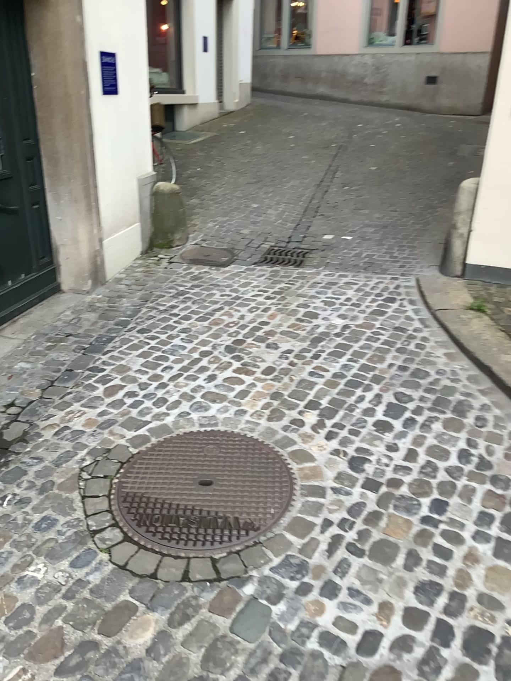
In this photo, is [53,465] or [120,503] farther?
[53,465]

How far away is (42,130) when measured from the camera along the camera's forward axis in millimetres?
3658

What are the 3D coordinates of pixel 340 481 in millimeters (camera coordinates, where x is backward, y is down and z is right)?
(-2262, 594, 345)

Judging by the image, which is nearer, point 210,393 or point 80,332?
point 210,393

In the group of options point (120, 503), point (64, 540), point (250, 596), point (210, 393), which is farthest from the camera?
point (210, 393)

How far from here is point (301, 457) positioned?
2.41m

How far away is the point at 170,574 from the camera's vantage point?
1.85 m

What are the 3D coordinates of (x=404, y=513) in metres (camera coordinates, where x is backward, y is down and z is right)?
(-2.10, 0.67, 0.56)

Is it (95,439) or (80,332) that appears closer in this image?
(95,439)

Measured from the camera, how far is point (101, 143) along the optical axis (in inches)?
160

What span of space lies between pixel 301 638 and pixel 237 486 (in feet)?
2.31

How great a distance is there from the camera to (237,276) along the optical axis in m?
4.49

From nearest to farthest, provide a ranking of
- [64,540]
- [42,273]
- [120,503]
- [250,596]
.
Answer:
[250,596] < [64,540] < [120,503] < [42,273]

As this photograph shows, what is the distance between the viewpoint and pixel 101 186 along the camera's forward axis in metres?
4.17

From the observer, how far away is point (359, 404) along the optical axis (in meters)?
2.77

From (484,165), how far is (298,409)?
7.81ft

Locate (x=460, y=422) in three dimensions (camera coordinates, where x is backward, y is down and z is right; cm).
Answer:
(-265, 42, 96)

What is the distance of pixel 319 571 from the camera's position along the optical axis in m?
1.84

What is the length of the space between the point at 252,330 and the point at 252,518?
1627 mm

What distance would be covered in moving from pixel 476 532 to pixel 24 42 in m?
3.62

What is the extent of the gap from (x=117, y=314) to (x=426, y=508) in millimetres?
2433

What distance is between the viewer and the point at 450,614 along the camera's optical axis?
5.57ft

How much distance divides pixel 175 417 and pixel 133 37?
2843mm
